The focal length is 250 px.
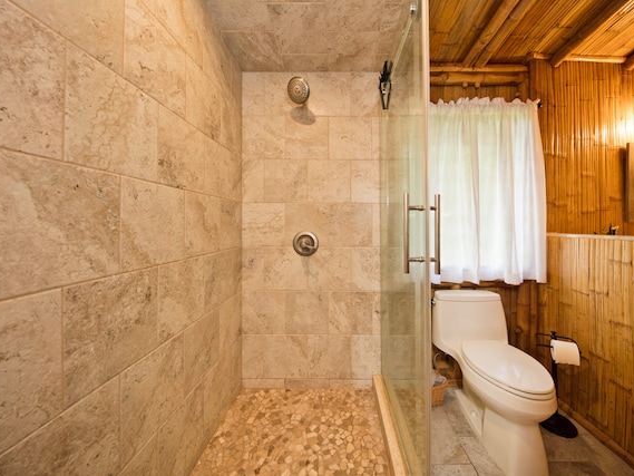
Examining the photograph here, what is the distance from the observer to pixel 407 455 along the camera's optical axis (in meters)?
1.07

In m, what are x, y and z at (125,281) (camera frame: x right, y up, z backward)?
(-0.54, -0.12, -0.75)

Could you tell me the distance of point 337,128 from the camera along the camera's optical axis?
1655 millimetres

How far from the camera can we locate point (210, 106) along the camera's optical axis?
125cm

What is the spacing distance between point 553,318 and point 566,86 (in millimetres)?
1775

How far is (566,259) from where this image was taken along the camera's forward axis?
1704 millimetres

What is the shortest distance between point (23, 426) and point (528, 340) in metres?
2.62

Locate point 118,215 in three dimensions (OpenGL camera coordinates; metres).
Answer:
(-0.55, 0.06, -0.73)

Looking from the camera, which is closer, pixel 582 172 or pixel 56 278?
pixel 56 278

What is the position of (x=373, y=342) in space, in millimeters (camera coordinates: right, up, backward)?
(374, -682, -1642)

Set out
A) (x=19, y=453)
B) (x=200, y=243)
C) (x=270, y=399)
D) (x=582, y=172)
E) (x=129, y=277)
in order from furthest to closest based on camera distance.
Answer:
(x=582, y=172) > (x=270, y=399) > (x=200, y=243) > (x=129, y=277) > (x=19, y=453)

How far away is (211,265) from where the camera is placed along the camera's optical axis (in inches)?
49.5

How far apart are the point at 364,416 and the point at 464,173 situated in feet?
5.76

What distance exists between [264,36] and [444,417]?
8.37ft

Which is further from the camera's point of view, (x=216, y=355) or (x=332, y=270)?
(x=332, y=270)

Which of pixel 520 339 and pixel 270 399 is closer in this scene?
pixel 270 399

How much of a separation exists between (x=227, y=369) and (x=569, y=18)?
2981mm

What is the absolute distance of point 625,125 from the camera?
1.88 m

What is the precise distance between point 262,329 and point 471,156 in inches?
75.5

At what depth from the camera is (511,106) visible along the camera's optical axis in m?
1.84

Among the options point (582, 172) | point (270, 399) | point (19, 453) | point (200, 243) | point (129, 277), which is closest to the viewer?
point (19, 453)

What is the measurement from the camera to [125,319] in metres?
0.75

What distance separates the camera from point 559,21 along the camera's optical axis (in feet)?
5.14
